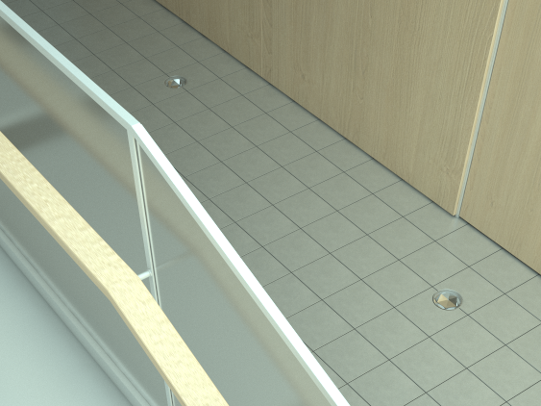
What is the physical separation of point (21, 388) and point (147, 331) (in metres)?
1.06

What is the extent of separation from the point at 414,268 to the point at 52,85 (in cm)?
380

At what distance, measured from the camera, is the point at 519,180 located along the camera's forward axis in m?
5.41

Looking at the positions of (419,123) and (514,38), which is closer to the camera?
(514,38)

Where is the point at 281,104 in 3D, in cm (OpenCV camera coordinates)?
(8, -73, 712)

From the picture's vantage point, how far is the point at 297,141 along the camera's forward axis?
6702 millimetres

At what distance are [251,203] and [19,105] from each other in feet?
12.4

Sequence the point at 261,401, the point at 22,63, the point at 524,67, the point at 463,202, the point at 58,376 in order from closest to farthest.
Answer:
the point at 261,401 → the point at 22,63 → the point at 58,376 → the point at 524,67 → the point at 463,202

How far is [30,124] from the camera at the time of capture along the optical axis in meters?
2.35

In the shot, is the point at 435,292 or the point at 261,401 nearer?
the point at 261,401

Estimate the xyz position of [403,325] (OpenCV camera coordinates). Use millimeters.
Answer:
(822, 727, 5107)

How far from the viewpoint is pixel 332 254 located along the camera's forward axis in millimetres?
5651

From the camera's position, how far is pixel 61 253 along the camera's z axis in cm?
261

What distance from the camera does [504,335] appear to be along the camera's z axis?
5.04 meters

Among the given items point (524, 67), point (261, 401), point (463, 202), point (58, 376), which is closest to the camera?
point (261, 401)

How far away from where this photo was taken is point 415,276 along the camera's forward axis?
18.0ft

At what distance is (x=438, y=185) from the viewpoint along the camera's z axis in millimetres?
5991

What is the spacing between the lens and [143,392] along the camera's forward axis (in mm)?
2471

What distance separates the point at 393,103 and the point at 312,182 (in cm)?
75

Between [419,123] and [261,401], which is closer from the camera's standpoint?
[261,401]

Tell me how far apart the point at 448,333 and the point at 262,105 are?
110 inches

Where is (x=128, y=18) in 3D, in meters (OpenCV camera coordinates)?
(-1.29, -1.56, 8.26)

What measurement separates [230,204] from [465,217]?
163 centimetres
